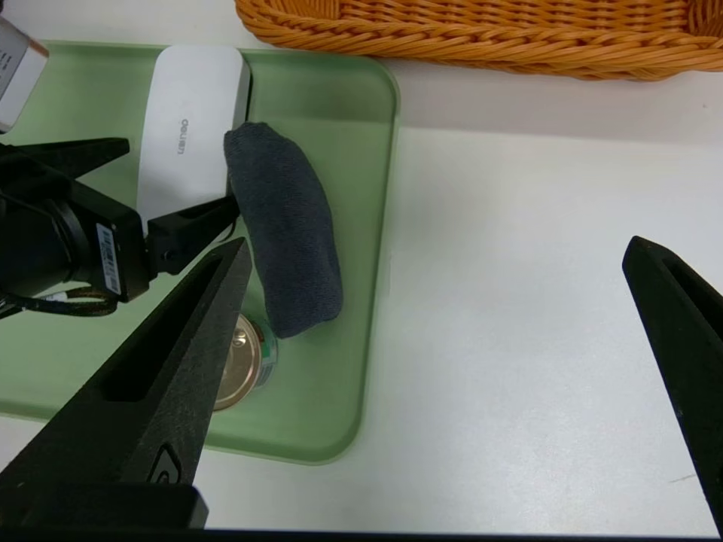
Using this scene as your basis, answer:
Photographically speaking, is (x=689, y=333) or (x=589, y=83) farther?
(x=589, y=83)

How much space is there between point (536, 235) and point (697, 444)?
238mm

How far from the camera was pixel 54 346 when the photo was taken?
0.357 m

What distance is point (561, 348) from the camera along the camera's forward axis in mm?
298

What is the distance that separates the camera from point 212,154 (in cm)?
31.4

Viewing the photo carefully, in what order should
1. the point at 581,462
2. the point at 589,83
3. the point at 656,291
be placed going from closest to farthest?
the point at 656,291
the point at 581,462
the point at 589,83

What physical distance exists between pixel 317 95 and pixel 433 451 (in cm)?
25.0

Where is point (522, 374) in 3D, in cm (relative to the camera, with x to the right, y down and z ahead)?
(10.2, 6.5, 30.1)

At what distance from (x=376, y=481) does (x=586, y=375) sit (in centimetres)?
14.9

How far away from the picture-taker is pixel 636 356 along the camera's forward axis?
0.951ft

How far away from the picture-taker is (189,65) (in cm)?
32.6

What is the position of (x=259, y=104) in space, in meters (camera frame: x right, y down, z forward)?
(-0.070, -0.116, 0.346)

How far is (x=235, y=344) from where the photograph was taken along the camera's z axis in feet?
0.979

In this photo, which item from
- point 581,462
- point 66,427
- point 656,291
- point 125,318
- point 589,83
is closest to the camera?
point 66,427

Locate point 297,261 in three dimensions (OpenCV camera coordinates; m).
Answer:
(-0.036, -0.005, 0.278)

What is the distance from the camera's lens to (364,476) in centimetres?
31.2

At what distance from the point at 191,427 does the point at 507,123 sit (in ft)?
0.960

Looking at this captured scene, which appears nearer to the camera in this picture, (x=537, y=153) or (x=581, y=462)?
(x=581, y=462)

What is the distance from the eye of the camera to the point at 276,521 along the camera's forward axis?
31.9 cm

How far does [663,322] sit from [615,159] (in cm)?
24.7

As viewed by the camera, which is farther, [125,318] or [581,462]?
[125,318]

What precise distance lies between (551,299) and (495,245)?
49 mm

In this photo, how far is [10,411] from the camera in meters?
0.358
